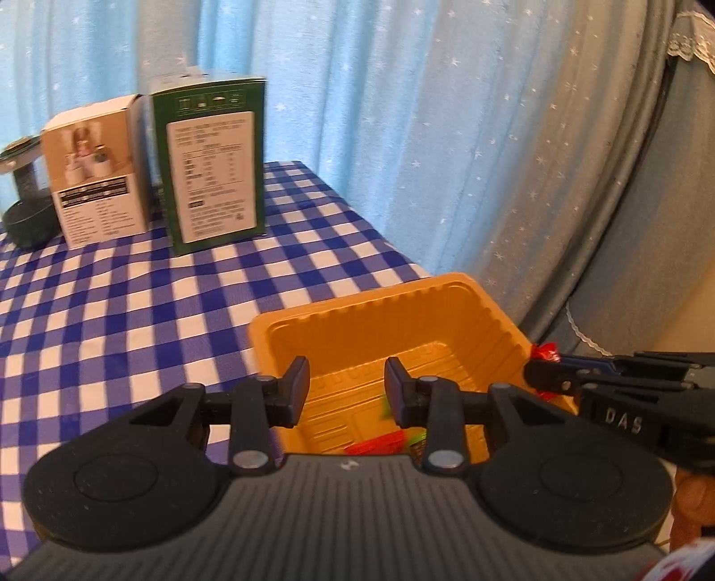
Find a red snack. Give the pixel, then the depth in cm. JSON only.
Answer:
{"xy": [378, 444], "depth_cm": 22.8}

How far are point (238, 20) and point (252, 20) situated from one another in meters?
0.053

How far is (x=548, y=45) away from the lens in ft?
1.915

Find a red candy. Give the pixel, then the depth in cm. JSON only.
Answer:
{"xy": [544, 351], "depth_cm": 18.8}

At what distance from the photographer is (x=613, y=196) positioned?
794mm

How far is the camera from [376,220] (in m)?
0.858

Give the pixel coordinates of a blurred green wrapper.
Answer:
(385, 407)

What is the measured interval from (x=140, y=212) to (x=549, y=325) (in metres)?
1.344

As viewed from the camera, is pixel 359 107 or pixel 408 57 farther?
pixel 359 107

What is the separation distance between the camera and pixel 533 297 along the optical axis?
1.091 meters

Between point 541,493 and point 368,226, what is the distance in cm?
44.9

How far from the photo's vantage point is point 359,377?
0.291m

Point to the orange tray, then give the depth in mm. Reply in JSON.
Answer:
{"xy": [393, 308], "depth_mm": 288}

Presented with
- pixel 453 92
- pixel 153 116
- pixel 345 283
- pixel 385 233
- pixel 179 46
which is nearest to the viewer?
pixel 153 116

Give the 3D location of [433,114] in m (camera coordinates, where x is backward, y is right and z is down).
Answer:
(-0.668, 0.191, -0.379)

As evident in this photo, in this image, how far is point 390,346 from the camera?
0.307m

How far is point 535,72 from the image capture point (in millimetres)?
640

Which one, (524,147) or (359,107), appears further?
(524,147)

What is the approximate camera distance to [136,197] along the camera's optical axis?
1.235 ft

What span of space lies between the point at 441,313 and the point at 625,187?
98.0 cm

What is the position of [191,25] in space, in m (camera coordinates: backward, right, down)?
(-0.402, -0.274, -0.448)
